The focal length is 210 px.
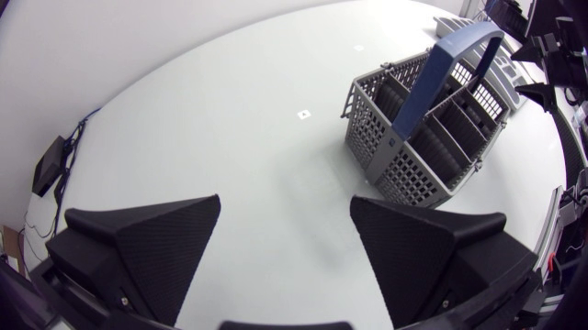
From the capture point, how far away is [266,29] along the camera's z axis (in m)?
0.489

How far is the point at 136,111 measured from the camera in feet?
1.311

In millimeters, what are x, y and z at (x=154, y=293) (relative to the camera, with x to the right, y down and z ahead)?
(-46, 51, 50)

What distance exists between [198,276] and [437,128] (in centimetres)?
33.9

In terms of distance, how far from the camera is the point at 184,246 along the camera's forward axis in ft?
0.239

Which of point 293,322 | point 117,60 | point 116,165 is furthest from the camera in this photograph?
point 117,60

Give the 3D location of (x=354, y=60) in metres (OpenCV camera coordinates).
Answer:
(0.143, -0.185, 0.388)

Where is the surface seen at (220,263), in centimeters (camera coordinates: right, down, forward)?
(-8.3, 14.8, 23.2)

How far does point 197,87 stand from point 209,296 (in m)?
0.388

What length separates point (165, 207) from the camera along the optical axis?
71mm

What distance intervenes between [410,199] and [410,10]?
2.371 ft

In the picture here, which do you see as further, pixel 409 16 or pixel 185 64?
pixel 409 16

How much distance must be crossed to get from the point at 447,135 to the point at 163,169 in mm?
405

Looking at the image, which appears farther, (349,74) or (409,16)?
(409,16)

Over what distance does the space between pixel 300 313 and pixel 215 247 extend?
0.456 ft

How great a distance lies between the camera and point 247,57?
0.430 m

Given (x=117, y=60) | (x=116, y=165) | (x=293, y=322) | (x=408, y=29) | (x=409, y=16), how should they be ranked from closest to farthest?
(x=293, y=322) < (x=116, y=165) < (x=117, y=60) < (x=408, y=29) < (x=409, y=16)

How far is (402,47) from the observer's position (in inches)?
16.00

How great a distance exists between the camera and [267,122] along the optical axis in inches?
13.07

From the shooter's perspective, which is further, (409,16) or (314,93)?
(409,16)

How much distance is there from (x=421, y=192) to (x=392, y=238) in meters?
0.131

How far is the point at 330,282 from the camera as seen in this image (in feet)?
0.682

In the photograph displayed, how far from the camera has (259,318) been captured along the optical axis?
192mm
